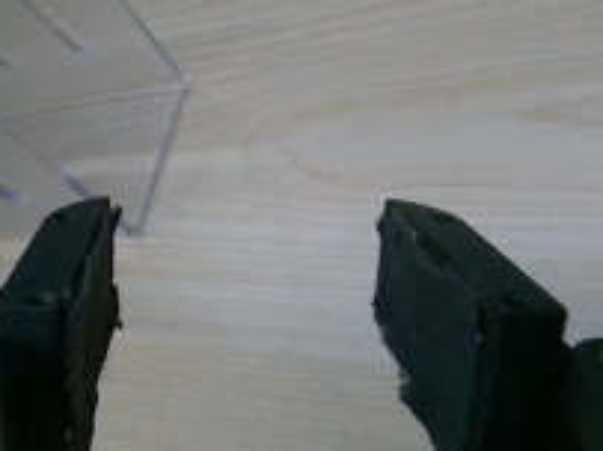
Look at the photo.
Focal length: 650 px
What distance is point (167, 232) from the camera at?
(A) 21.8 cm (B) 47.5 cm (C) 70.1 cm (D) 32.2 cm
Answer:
(A)
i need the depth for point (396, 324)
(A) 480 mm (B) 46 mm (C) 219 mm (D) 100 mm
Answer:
(D)
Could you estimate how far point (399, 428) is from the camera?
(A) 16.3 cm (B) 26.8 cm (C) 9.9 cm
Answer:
(A)
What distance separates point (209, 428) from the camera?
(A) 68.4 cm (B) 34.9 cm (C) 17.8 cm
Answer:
(C)
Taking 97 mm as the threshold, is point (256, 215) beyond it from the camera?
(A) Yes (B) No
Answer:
(A)
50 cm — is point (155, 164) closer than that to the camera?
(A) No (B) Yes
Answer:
(B)
